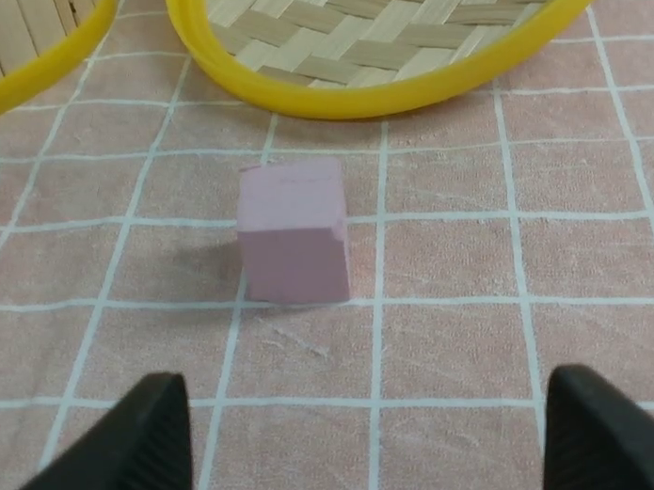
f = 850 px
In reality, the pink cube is three centimetres wide.
